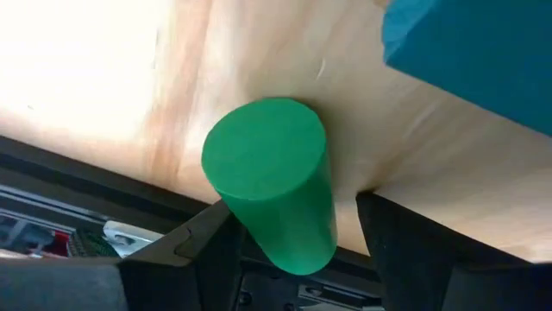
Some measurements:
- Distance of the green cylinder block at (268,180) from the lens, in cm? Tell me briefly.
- Along the camera's viewing axis, the green cylinder block at (268,180) is 5.8 centimeters out.
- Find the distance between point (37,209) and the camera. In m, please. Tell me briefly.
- In this image, the depth of point (37,209) is roughly 0.112 meters.
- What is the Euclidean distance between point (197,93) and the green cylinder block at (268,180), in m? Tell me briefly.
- The straight-line distance between point (197,93) and the green cylinder block at (268,180) is 0.030 meters.
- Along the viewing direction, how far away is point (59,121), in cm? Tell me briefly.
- Point (59,121) is at a depth of 9.2 centimeters.
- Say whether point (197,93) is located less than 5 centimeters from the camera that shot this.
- no
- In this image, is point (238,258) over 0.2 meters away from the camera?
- no
